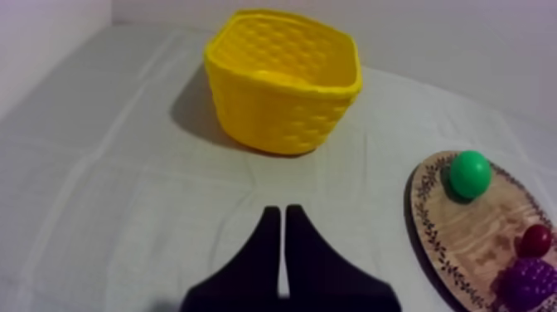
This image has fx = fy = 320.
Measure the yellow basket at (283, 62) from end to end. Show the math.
Actual span ≈ 17.6 cm
Endpoints: (205, 56), (348, 107)
Apparent span = √((348 − 205)² + (107 − 56)²) = 152 px
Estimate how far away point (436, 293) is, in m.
0.30
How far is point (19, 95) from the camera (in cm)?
40.4
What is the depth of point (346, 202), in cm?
38.0
